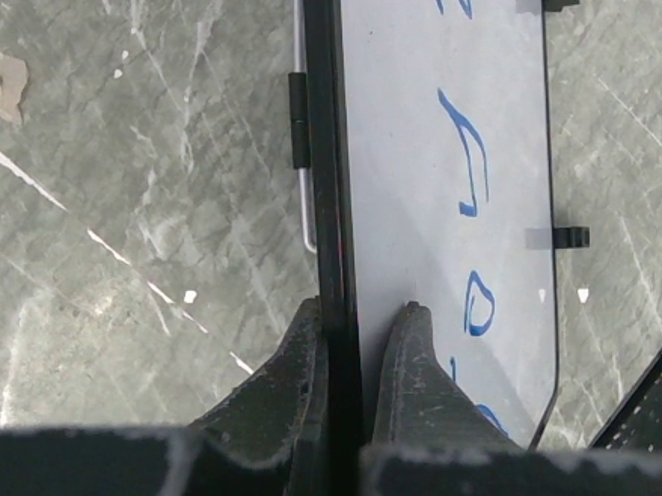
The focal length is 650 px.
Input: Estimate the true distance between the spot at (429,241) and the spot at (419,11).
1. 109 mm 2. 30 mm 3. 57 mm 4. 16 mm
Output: 3. 57 mm
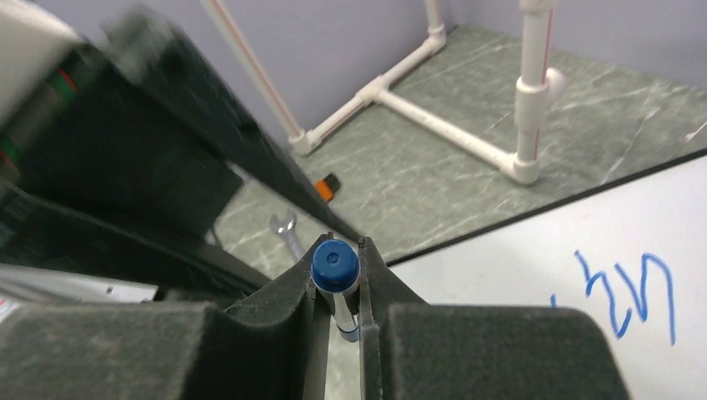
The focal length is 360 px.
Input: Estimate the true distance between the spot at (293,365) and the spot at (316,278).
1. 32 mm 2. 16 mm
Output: 1. 32 mm
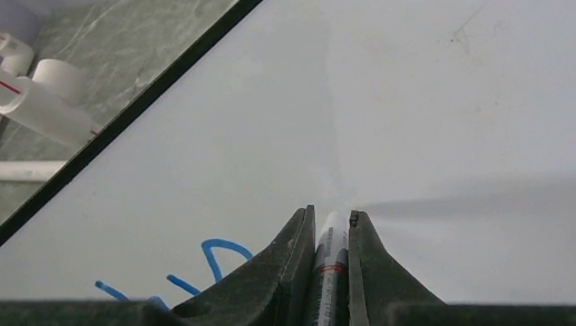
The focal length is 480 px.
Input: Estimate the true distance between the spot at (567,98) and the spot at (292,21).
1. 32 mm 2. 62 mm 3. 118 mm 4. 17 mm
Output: 3. 118 mm
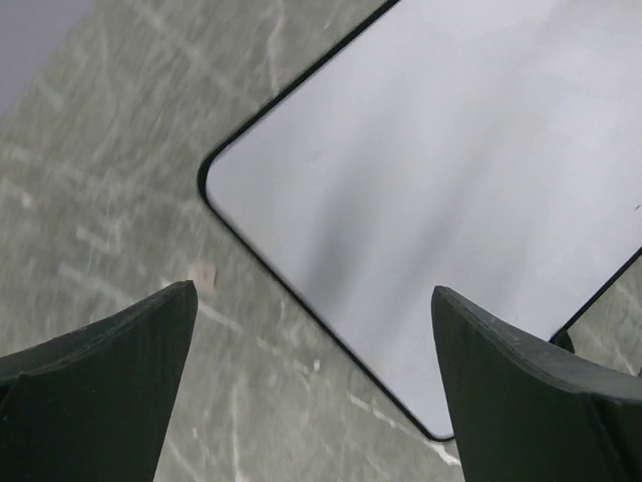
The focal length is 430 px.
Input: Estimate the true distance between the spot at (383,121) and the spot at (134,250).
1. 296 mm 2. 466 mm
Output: 1. 296 mm
